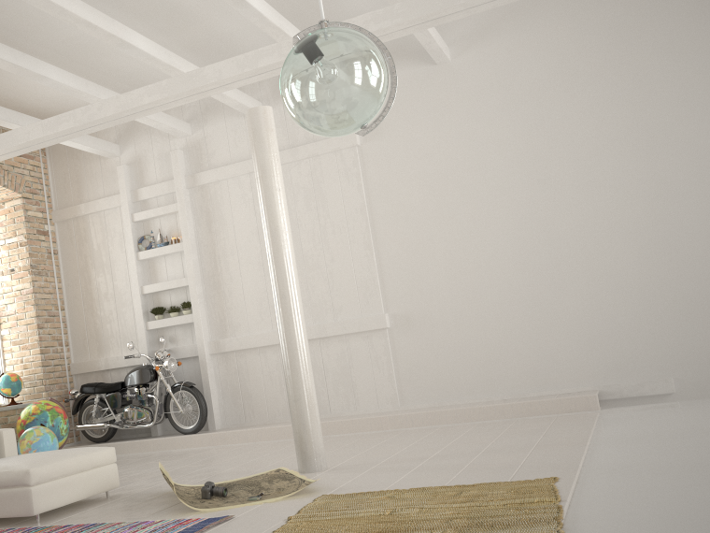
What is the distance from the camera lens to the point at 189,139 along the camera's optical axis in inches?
436

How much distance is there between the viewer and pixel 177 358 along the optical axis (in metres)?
10.9

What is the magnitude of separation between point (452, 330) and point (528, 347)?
828mm

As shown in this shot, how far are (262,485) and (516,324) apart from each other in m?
4.36

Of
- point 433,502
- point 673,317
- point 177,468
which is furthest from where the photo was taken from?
point 673,317

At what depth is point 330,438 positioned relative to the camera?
955 centimetres

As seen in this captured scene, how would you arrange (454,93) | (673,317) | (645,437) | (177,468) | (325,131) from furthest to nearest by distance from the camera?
1. (454,93)
2. (673,317)
3. (177,468)
4. (645,437)
5. (325,131)

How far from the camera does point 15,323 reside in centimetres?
1093

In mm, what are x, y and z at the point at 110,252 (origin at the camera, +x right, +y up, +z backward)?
(-3406, 198, -11350)

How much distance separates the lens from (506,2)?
702 cm

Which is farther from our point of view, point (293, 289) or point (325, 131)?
point (293, 289)

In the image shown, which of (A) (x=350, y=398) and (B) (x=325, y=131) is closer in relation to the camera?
(B) (x=325, y=131)

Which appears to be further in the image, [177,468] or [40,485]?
[177,468]

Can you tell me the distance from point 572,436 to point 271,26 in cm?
454

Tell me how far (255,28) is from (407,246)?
10.2 feet

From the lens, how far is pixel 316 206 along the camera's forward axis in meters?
10.5

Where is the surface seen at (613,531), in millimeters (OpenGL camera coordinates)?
(1129, -1184, -3986)

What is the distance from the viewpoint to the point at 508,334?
9.78 m

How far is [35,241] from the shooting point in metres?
11.1

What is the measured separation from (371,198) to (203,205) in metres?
2.28

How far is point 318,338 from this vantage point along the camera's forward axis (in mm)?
10336

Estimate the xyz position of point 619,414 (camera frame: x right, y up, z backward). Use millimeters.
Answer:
(2504, -1435, -8665)

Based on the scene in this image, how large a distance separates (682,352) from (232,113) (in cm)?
589
